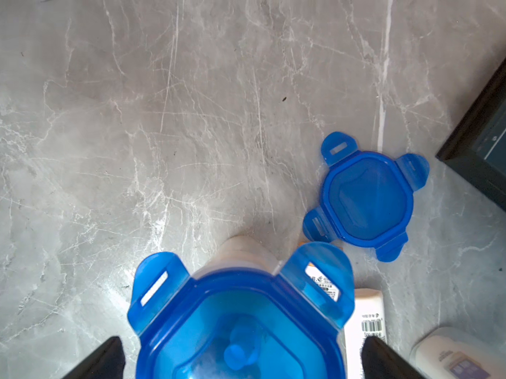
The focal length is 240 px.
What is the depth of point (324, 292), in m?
0.10
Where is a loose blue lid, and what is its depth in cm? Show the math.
Pixel: (368, 196)
Endpoints: (350, 244), (377, 152)
Apparent size = sqrt((377 - 350)**2 + (244 - 152)**2) = 96 px
True size ~ 8.5 cm
Depth = focal length * true size / apparent size = 240 * 8.5 / 96 = 21.2 cm
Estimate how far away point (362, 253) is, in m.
0.24
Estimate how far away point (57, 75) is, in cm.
24.7
